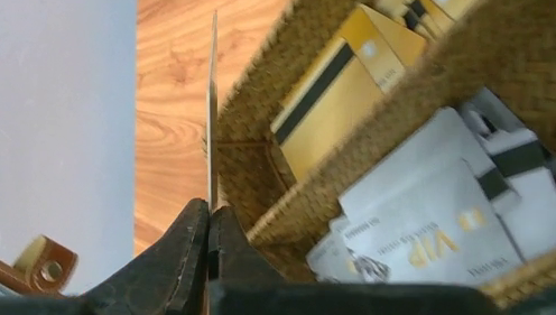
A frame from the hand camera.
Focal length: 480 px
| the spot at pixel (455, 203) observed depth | 9.2in |
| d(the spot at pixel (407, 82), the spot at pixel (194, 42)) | 11.3in |
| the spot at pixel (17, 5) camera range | 20.1in |
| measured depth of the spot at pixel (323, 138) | 12.0in |
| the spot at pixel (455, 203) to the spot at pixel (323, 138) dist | 3.7in |
